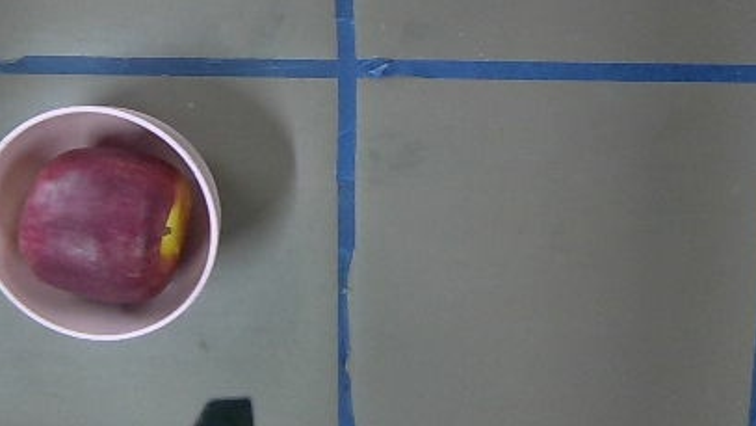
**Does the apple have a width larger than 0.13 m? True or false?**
False.

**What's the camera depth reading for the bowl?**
0.449 m.

